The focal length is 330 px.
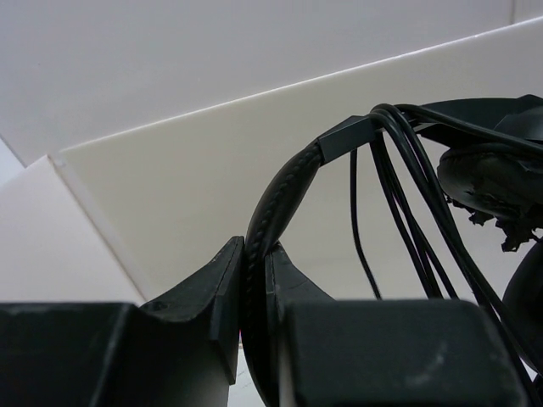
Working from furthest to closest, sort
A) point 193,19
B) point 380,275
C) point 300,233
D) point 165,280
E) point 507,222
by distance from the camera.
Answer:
point 165,280
point 380,275
point 300,233
point 193,19
point 507,222

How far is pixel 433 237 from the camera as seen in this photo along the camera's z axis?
553 mm

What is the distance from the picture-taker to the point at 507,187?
139 mm

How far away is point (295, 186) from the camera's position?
126 mm

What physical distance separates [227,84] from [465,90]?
308 millimetres

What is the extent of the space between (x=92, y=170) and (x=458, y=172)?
0.535 m

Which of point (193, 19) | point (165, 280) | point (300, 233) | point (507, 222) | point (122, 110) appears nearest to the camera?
point (507, 222)

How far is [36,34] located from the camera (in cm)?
43.0

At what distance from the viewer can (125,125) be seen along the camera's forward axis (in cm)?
48.8

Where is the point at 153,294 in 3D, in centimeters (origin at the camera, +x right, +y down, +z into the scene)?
(-25.7, 18.4, 70.5)

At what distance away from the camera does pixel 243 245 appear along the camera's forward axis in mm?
125

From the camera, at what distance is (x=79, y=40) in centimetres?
43.1

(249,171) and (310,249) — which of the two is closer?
(249,171)

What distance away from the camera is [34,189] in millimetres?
496

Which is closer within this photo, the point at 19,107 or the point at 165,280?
the point at 19,107

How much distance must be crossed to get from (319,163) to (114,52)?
1.405ft

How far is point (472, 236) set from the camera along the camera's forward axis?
54.6 cm

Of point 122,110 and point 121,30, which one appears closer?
point 121,30

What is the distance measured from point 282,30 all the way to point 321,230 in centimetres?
30.7

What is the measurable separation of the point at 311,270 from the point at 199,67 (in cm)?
39.0

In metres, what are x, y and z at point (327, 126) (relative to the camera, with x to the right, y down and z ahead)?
(0.073, -0.112, 0.456)

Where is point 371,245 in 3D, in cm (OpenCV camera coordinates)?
(16.8, 6.4, 57.3)

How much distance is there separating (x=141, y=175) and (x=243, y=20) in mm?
277
